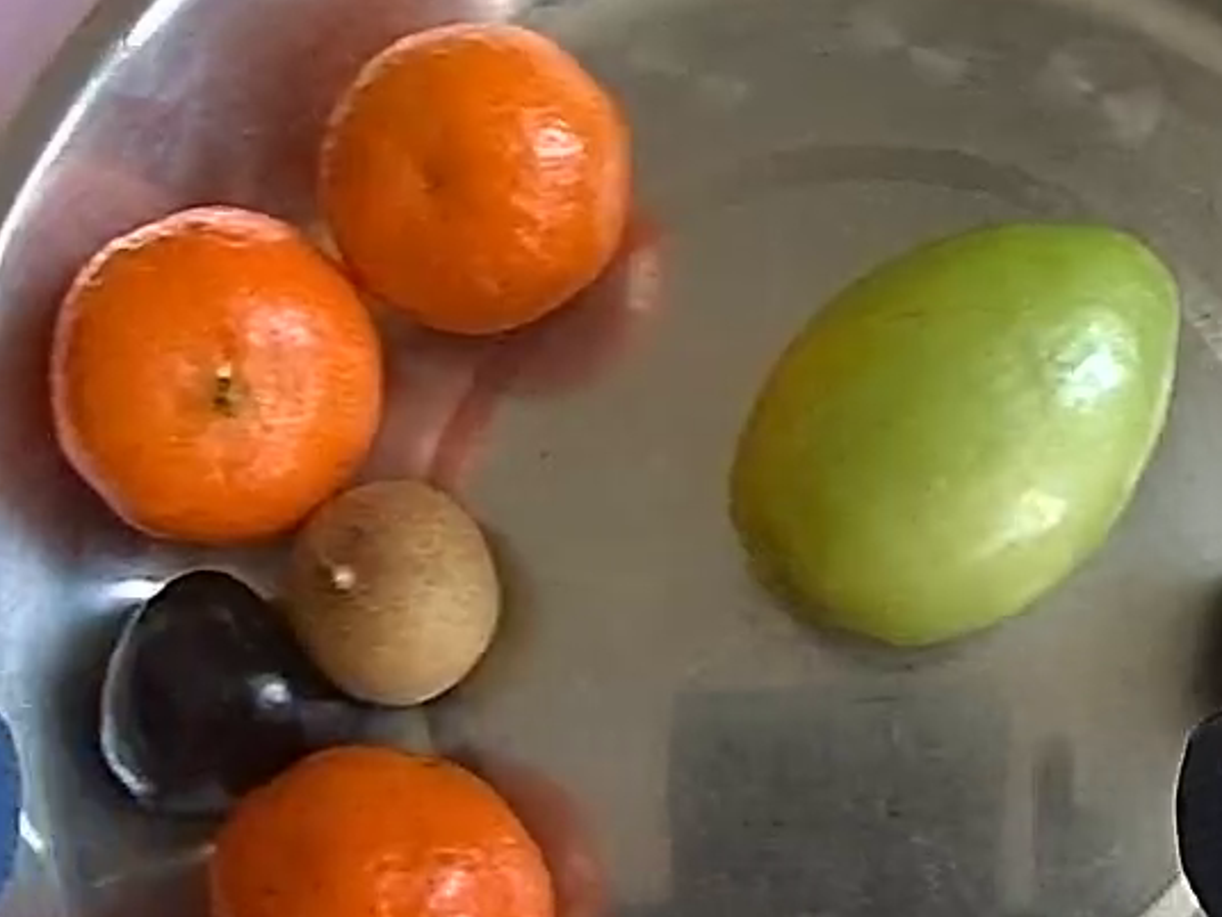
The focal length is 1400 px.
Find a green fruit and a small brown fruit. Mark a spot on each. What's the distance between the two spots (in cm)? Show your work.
Green fruit: pixel (960, 427), depth ≈ 13.3 cm
Small brown fruit: pixel (390, 591), depth ≈ 14.8 cm
Gap across the image ≈ 6.1 cm
Depth gap = 14.8 − 13.3 = 1.5 cm
Total distance = √(gap across the image² + depth gap²) = √(6.1² + 1.5²) = 6.3 cm
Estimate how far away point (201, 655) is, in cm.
15.2
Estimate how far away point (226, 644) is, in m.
0.152
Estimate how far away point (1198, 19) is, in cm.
17.5
